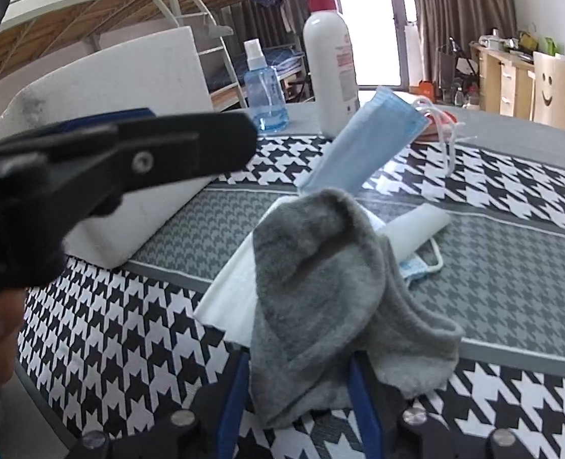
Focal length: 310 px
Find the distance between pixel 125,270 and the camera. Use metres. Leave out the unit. 0.223
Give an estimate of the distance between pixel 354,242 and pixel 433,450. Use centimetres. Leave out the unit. 7.4
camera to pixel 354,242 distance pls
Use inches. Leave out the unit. 4.3
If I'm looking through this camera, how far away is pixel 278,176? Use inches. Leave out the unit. 11.3
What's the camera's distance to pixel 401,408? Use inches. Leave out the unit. 3.0
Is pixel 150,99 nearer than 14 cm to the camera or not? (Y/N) N
